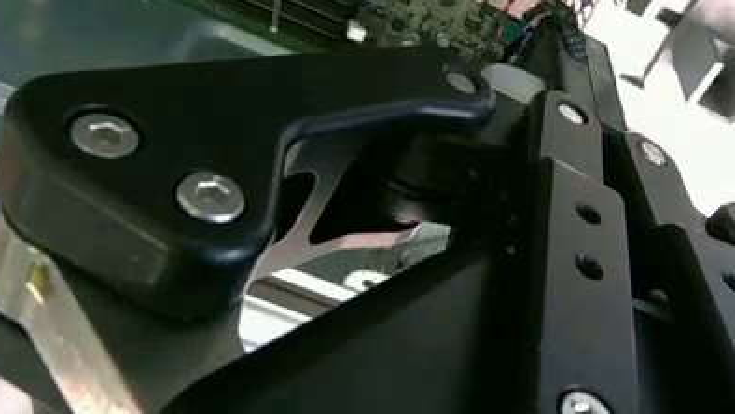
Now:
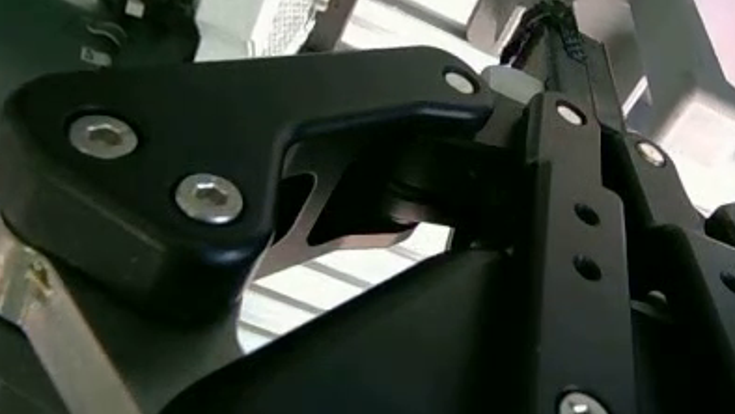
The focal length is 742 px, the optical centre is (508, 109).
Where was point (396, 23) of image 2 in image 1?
hidden
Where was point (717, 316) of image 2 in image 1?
on the gripper
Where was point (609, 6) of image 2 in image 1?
out of view
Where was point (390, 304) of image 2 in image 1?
on the gripper
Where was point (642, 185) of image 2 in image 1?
on the gripper
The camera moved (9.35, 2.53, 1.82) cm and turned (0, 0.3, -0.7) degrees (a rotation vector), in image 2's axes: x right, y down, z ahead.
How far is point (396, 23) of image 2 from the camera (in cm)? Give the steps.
In image 1: hidden, so can't triangulate
Estimated depth ≈ 39.1 cm
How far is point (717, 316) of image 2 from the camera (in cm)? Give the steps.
In image 1: it moves with the camera, so can't triangulate
Estimated depth ≈ 8.9 cm
